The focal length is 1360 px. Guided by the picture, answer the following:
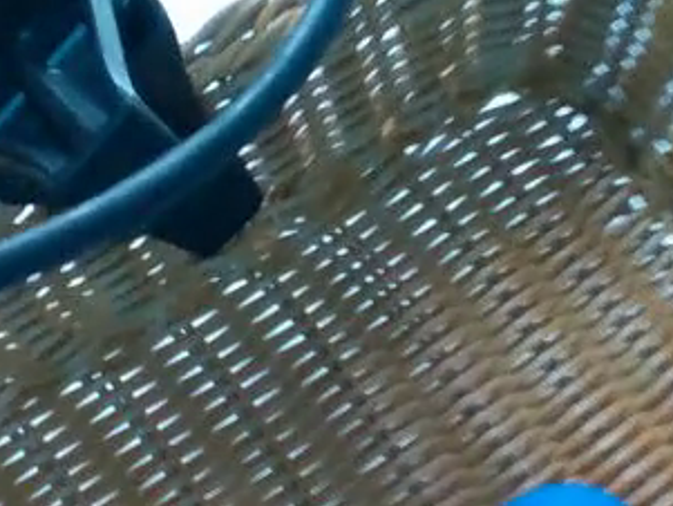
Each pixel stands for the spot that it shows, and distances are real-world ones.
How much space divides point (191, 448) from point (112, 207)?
20.1 centimetres

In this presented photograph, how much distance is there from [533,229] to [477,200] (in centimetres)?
2.0

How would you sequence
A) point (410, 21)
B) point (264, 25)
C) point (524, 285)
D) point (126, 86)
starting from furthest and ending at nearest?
1. point (524, 285)
2. point (410, 21)
3. point (264, 25)
4. point (126, 86)

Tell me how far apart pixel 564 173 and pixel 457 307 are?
0.182 feet

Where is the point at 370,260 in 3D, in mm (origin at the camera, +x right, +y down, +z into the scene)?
(10, 2, 416)

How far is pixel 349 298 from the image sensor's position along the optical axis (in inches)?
16.24

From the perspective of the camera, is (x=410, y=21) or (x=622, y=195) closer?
(x=410, y=21)

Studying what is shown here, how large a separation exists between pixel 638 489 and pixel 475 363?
0.060 meters

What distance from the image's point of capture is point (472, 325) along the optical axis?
410 millimetres

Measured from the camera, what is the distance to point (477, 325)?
410 mm

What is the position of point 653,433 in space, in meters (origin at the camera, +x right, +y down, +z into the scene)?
(0.093, 0.053, 0.393)

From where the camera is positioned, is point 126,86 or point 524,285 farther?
point 524,285

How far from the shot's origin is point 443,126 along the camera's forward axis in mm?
419

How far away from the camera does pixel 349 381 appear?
405mm

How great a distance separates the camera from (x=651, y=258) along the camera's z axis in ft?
1.350

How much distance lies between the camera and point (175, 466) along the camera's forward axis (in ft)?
1.310

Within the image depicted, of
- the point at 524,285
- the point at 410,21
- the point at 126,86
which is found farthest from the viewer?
the point at 524,285

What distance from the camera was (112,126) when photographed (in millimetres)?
268

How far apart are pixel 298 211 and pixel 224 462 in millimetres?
78

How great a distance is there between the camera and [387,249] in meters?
0.418

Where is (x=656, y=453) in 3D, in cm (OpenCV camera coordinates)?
(9.3, 5.8, 39.1)

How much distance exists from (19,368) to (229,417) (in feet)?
0.200
